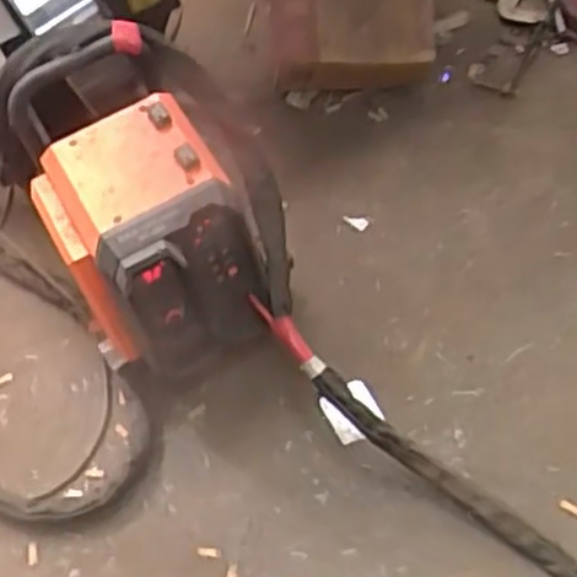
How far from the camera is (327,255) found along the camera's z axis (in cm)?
150.7

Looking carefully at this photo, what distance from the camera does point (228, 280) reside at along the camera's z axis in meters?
1.210

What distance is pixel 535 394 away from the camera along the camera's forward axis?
1351 mm

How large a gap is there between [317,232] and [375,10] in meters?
0.429

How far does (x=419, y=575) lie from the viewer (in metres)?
1.205

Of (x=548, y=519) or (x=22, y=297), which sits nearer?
(x=548, y=519)

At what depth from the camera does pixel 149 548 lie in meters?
1.248

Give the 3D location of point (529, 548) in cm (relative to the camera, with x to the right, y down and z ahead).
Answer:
(32.9, 35.4, 119.3)

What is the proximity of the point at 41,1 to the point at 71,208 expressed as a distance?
1.394 ft

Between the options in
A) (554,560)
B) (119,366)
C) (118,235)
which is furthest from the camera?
(119,366)

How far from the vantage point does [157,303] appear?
112.5cm

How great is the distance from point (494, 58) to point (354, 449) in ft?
2.964

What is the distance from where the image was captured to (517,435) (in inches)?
51.57

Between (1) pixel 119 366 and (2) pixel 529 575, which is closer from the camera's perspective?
(2) pixel 529 575

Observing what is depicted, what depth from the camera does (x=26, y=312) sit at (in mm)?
1525

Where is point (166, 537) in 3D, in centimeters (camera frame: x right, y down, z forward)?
(-17.5, 35.7, 125.2)

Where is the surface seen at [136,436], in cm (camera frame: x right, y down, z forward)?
(-23.1, 22.6, 133.0)

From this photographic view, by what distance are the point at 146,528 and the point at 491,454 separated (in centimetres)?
51.6

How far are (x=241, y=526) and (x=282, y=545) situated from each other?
0.066 meters

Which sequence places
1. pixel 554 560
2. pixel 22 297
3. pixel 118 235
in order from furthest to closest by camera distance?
1. pixel 22 297
2. pixel 554 560
3. pixel 118 235

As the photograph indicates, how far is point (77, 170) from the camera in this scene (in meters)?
1.137

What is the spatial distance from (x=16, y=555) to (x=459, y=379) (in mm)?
709

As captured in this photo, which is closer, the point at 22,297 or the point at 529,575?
the point at 529,575
